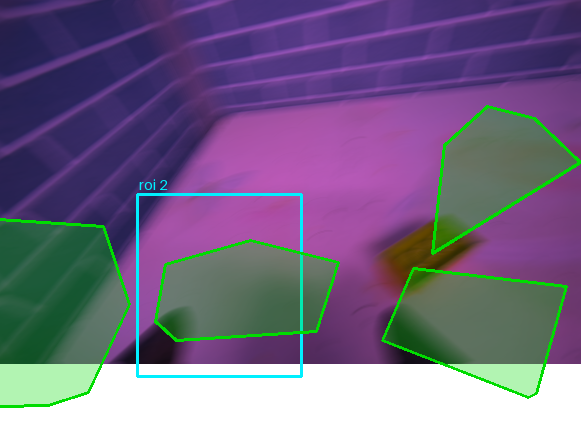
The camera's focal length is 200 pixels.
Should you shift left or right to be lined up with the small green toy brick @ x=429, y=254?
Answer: right
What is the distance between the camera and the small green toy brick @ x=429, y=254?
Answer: 16.6 centimeters
